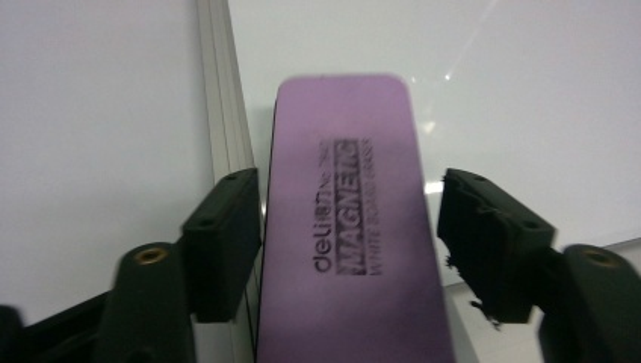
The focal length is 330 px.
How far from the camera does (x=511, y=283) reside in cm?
6.8

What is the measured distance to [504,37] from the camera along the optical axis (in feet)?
0.683

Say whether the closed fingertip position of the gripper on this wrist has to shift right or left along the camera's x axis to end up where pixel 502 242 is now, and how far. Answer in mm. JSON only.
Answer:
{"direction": "right", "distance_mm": 29}

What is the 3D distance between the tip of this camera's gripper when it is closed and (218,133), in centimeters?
7.4

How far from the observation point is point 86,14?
18.8cm

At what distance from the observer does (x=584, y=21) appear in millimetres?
225

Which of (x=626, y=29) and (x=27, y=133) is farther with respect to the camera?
(x=626, y=29)

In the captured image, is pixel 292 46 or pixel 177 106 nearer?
pixel 177 106

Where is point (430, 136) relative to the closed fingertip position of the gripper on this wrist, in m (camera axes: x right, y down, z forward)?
(0.046, -0.030, 0.053)

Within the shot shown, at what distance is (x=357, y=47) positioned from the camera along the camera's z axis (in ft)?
0.625

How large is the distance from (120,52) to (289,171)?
14.6 centimetres

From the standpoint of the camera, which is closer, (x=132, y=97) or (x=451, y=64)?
(x=132, y=97)

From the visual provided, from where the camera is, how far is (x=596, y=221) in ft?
0.503

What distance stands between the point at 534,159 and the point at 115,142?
0.671 feet

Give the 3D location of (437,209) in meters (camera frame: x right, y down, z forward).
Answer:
(0.051, 0.012, 0.144)

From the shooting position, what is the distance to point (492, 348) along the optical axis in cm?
12.3

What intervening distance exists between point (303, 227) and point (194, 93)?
11.6 cm

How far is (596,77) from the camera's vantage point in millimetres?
199

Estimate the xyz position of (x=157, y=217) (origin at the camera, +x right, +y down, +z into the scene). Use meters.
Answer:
(-0.068, 0.015, 0.137)

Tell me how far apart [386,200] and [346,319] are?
1.31 inches

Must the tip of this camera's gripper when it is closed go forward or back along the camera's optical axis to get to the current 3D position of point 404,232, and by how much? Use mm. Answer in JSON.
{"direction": "back", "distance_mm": 25}

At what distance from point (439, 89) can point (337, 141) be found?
109 mm

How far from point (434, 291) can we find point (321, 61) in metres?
0.141

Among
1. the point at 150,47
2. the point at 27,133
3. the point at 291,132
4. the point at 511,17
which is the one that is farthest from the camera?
the point at 511,17

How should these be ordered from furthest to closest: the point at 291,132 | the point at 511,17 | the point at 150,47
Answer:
the point at 511,17
the point at 150,47
the point at 291,132

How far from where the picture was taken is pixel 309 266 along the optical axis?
8.3cm

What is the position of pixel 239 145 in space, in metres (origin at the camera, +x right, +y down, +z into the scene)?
(-0.037, -0.016, 0.149)
